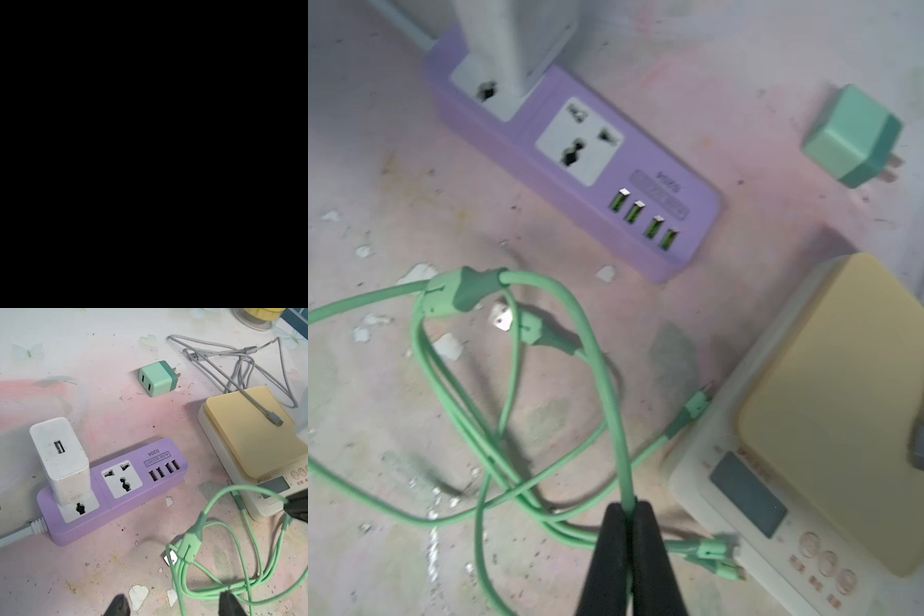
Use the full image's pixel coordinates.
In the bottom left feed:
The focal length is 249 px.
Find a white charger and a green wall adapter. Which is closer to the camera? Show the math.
White charger: pixel (60, 452), depth ≈ 20.5 cm
Green wall adapter: pixel (158, 378), depth ≈ 36.2 cm
Compare the depths: 20.5 < 36.2
Closer: white charger
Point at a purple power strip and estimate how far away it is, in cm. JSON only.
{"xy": [129, 483], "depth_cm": 26.3}
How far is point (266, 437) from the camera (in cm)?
34.2
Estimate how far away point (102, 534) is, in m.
0.259
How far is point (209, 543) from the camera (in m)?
0.283
